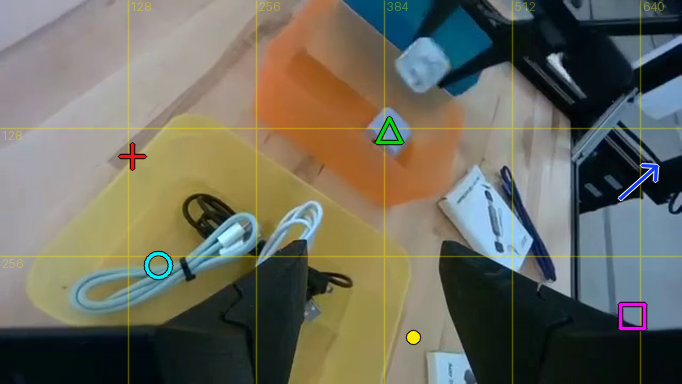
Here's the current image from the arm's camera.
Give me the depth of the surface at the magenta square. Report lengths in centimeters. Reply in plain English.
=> It's 219.4 centimeters away.
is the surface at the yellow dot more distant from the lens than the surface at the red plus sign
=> yes
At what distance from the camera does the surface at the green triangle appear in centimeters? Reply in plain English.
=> 35.5 centimeters or so.
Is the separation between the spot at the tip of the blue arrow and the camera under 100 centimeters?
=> yes
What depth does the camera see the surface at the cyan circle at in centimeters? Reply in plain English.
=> 21.5 centimeters or so.
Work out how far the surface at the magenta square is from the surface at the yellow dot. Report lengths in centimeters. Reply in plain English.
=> I'd say 268.3 centimeters.
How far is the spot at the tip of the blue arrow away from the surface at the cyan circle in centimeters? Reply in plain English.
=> Approximately 91.8 centimeters.
